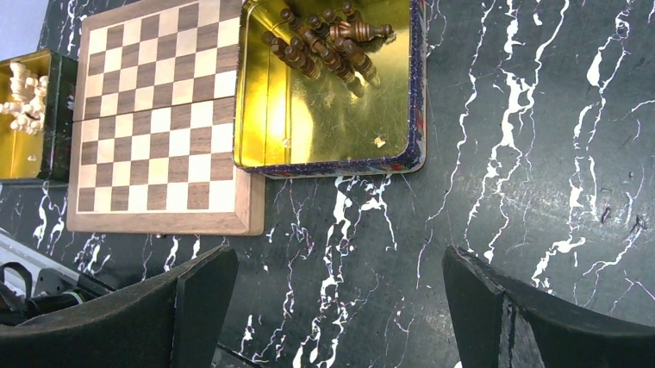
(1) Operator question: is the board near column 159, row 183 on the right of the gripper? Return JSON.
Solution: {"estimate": false}
